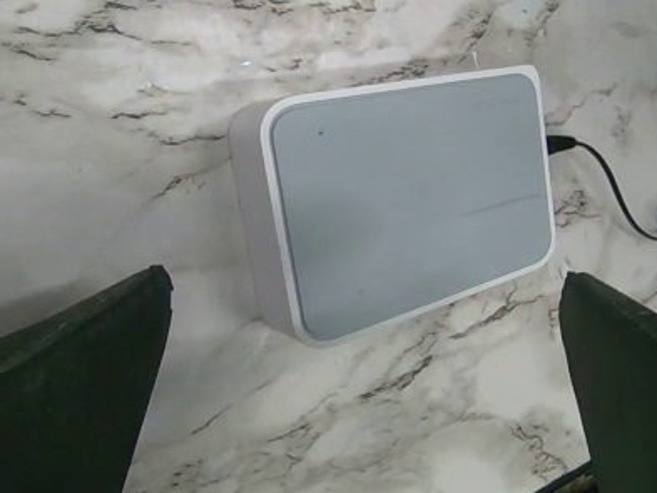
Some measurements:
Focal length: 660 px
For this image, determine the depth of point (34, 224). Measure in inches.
Approximately 6.5 inches
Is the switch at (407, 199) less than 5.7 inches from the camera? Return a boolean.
False
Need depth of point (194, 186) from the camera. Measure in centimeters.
Approximately 18.3 centimeters
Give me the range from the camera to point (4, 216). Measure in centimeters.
Approximately 16.2 centimeters
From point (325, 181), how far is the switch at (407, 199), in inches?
Approximately 1.1 inches
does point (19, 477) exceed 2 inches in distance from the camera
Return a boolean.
True
